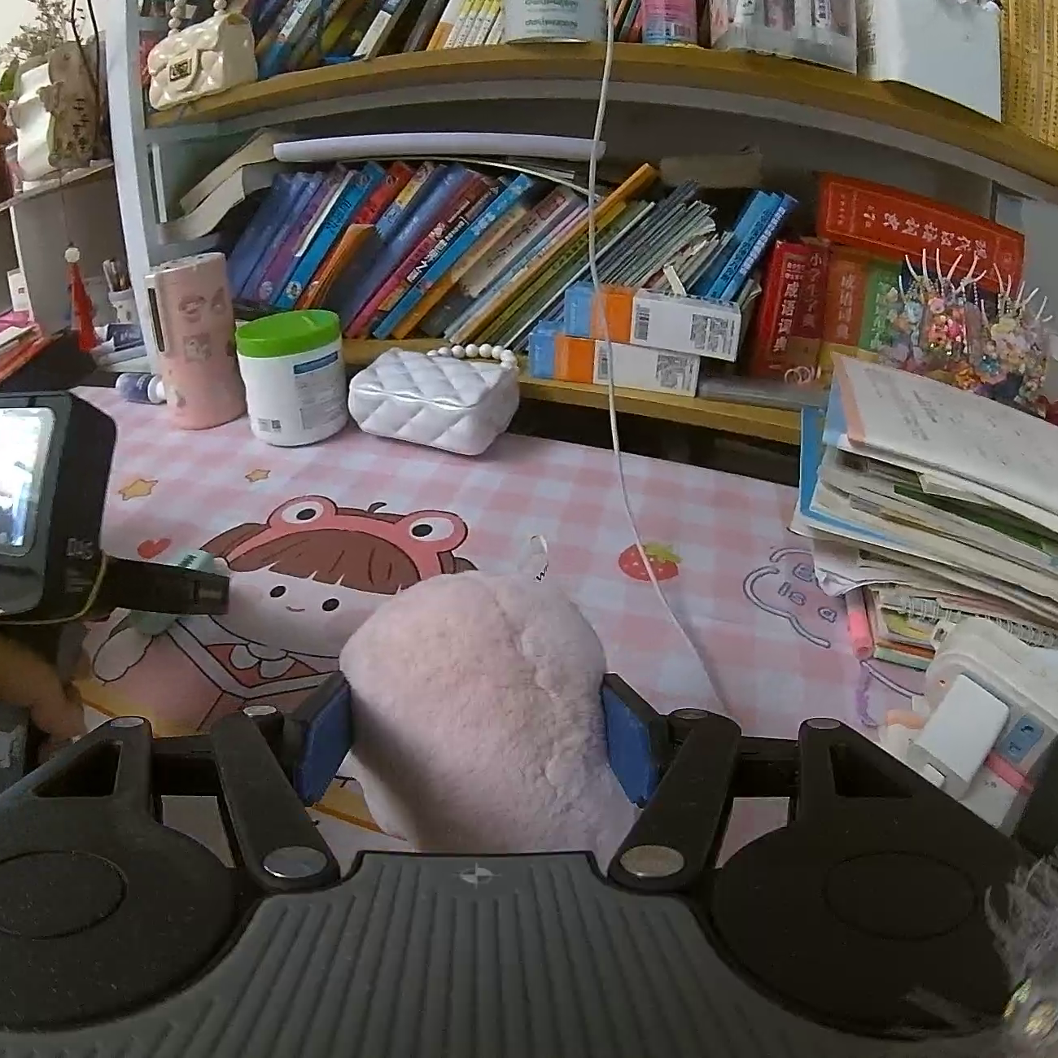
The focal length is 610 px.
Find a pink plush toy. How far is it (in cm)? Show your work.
Location: (474, 674)
Edge pixels: (355, 736), (602, 714)
Apparent span = sqrt((602 - 355)**2 + (736 - 714)**2) = 248 px
Real span ~ 5.2 cm
Distance from the camera = focal length * real span / apparent span = 610 * 5.2 / 248 = 12.8 cm
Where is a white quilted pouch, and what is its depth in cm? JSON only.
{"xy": [437, 402], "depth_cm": 45.0}
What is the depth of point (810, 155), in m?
0.454
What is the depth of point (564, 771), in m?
0.111
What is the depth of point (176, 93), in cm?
44.2
